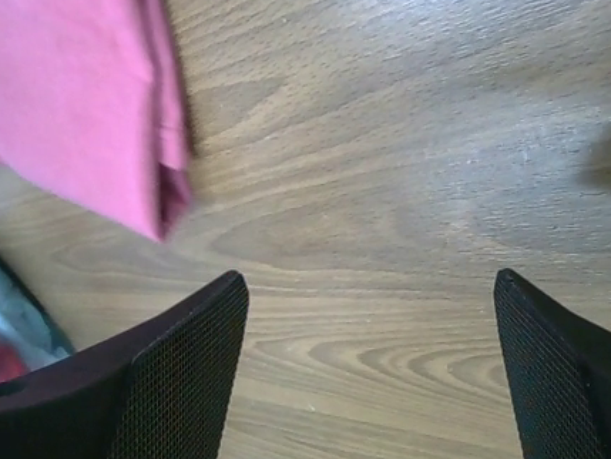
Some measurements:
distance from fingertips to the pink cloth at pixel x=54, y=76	21.2 centimetres.
